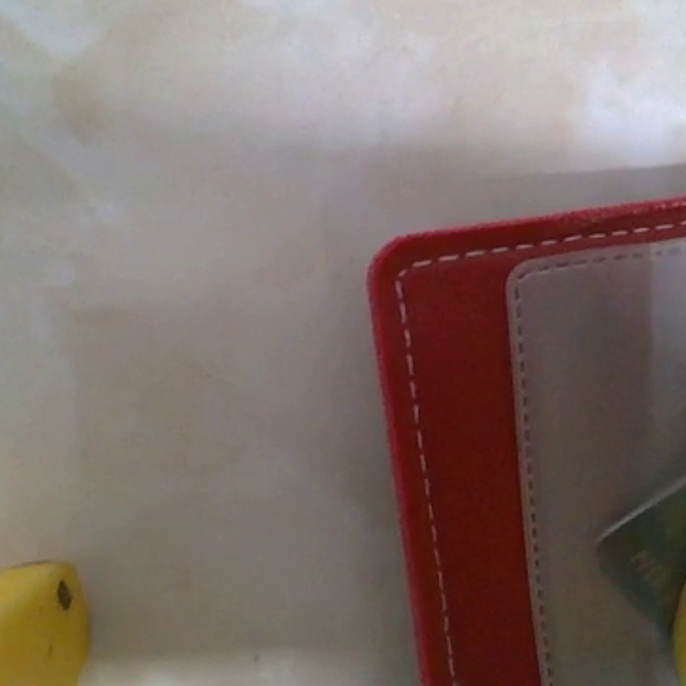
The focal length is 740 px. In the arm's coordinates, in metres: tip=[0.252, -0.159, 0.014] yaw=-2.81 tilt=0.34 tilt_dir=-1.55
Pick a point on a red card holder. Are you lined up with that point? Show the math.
Red card holder: pixel (455, 443)
Going straight down, the gripper lands at: (378, 589)
Gap right in the picture ~ 0.007 m
Gap up in the picture ~ 0.022 m
Picture right, in the arm's axes = (cos(yaw), sin(yaw)) = (cos(-2.81), sin(-2.81)) = (-0.946, -0.326)
Picture up, in the arm's axes = (-sin(yaw), cos(yaw)) = (0.326, -0.946)
Move = gap right * picture right + gap up * picture up = 0.007 * (-0.946, -0.326) + 0.022 * (0.326, -0.946) = (0.001, -0.023) m
Target = tip + move = (0.252, -0.159) + (0.001, -0.023) = (0.253, -0.182) m
Length of the move = sqrt(0.001**2 + (-0.023)**2) = 0.023 m
Lined up (within 0.02 m)? 0.023 >= 0.02, so no
